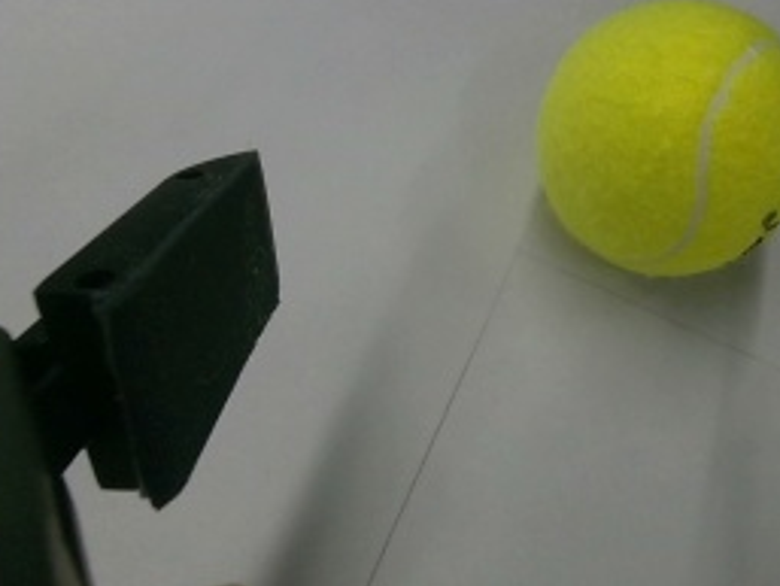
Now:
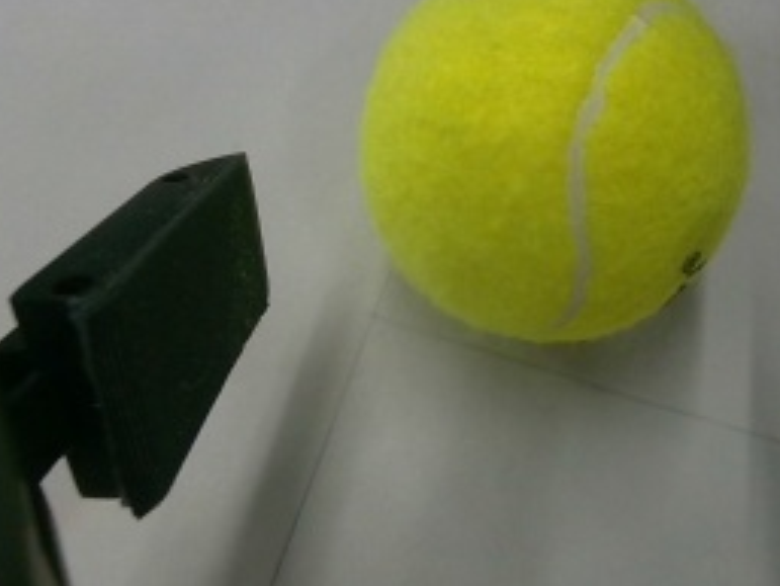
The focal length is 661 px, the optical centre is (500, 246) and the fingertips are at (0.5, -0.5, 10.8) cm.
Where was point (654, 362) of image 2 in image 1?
[724, 307]
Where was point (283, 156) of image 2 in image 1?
[455, 129]
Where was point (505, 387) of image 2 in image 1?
[610, 317]
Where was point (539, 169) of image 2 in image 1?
[681, 135]
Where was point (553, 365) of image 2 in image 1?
[649, 303]
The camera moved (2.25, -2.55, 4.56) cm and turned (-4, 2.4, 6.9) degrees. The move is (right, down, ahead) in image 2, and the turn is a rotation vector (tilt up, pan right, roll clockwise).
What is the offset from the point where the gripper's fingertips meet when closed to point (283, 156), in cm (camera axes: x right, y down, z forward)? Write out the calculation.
Same point in image 1: (455, 129)
Lens distortion: small
Corrected for the turn = (455, 129) rotated by (4, -2.4, -6.9) degrees = (409, 88)
Parallax in x = 409 − 283 = 126 px
Pixels from centre = 409 − 500 = -91 px
Depth = (focal length × move right − pixels from centre × move ahead) / parallax = (661 × 2.25 − (-91) × 4.56) / 126 = (1487.25 − (-414.96)) / 126 = 1902.21 / 126 = 15.1 cm
Right of the camera = (x − centre x) × depth / focal length = (283 − 500) × 15.1 / 661 = -5.0 cm
Down from the camera = (y − centre y) × depth / focal length = (156 − 246) × 15.1 / 661 = -2.1 cm
Offset = (right, down, depth) − fingertips = (-5.0, -2.1, 15.1) − (0.5, -0.5, 10.8) = (-5.5, -1.6, 4.3) cm
If I closed now, would that point be between the fingertips? no
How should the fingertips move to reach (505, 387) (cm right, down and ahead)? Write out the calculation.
Same point in image 1: (610, 317)
Lens distortion: small
Corrected for the turn = (610, 317) rotated by (4, -2.4, -6.9) degrees = (586, 258)
Parallax in y = 258 − 387 = -129 px
Pixels from centre = 258 − 246 = 12 px
Depth = (focal length × move down − pixels from centre × move ahead) / parallax = (661 × (-2.55) − 12 × 4.56) / (-129) = (-1685.55 − 54.72) / (-129) = -1740.27 / (-129) = 13.5 cm
Right of the camera = (x − centre x) × depth / focal length = (505 − 500) × 13.5 / 661 = 0.1 cm
Down from the camera = (y − centre y) × depth / focal length = (387 − 246) × 13.5 / 661 = 2.9 cm
Offset = (right, down, depth) − fingertips = (0.1, 2.9, 13.5) − (0.5, -0.5, 10.8) = (-0.4, 3.4, 2.7) cm
If I closed now, would that point be between the fingertips? no
